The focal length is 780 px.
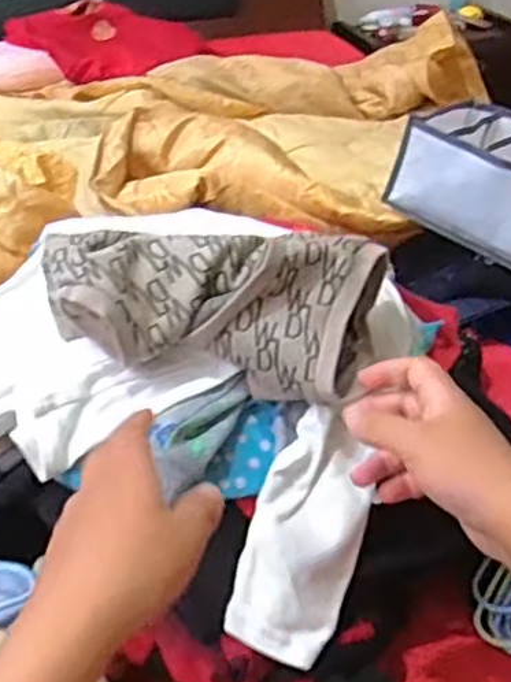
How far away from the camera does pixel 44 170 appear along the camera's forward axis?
1.12 m

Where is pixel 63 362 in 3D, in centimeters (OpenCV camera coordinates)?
(-15.0, 1.6, 60.3)

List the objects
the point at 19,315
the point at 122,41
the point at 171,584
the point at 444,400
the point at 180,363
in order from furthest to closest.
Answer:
1. the point at 122,41
2. the point at 19,315
3. the point at 180,363
4. the point at 444,400
5. the point at 171,584

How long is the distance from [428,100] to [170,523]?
1.37 meters

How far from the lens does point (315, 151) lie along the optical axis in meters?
1.47

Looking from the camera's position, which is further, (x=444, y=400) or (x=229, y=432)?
(x=229, y=432)

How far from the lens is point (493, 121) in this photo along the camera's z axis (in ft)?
3.41

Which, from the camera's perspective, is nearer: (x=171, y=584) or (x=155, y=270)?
(x=171, y=584)

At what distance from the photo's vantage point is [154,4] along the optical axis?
92.11 inches

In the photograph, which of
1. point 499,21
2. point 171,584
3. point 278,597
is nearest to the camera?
point 171,584

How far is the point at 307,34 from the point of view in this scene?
7.802ft

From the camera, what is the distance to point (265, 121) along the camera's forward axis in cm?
159.6

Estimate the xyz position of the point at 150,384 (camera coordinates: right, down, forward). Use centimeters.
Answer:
(-8.0, 3.2, 58.9)

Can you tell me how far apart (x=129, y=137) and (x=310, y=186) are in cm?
28.7

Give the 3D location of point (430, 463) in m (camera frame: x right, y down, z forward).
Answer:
(0.093, 0.065, 0.423)

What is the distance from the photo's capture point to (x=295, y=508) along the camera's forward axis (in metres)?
0.56

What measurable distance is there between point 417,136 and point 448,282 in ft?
0.65

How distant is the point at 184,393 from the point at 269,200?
19.25 inches

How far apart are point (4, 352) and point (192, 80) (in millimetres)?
1079

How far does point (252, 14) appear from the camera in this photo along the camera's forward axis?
233.6 cm

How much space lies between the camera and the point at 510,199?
0.85 m

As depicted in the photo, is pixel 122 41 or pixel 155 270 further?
pixel 122 41

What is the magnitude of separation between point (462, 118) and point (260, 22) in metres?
1.54
